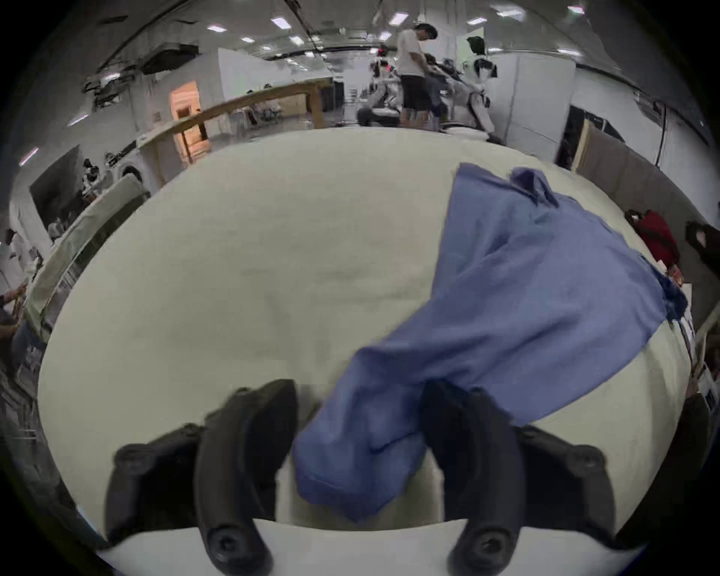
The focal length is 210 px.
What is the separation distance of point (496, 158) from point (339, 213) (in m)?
0.596

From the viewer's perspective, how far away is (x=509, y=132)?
2033 millimetres

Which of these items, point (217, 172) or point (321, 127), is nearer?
point (217, 172)

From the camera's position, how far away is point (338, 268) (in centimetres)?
17.1

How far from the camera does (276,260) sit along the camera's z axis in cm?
17.9

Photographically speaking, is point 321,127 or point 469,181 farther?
point 321,127

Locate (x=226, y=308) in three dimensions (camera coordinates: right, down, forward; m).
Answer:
(-0.106, 0.016, 0.146)

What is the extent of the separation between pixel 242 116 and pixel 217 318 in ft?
23.105

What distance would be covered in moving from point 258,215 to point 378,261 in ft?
0.562

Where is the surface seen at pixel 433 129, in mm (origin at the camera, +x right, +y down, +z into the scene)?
(994, -2166, 2254)

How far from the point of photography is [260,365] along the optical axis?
0.119 metres

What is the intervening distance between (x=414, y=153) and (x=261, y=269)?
1.383ft

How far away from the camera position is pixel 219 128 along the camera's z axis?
408.1cm

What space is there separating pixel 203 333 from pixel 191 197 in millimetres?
391

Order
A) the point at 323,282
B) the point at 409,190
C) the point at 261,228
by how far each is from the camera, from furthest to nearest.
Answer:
the point at 409,190 → the point at 261,228 → the point at 323,282

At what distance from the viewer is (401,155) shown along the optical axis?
0.392m

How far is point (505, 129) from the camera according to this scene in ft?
6.867

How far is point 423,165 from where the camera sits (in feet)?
1.132

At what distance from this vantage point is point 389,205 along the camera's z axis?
0.774 feet

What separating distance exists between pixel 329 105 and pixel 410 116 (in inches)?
230.52

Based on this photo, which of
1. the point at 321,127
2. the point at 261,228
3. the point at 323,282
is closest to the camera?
the point at 323,282

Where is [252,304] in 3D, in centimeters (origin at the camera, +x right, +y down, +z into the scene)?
(-8.2, 1.2, 14.9)
